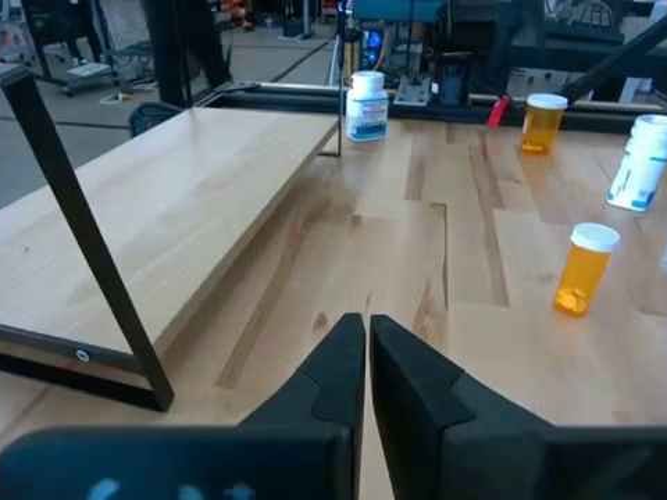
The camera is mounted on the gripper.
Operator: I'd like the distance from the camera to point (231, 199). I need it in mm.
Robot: 410 millimeters
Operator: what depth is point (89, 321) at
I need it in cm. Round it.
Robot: 28 centimeters
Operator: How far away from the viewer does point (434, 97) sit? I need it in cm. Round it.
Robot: 77 centimeters
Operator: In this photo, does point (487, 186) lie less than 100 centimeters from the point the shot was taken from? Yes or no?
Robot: yes
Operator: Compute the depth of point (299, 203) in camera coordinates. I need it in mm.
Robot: 519 millimeters
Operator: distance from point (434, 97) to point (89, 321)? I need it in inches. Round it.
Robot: 26 inches
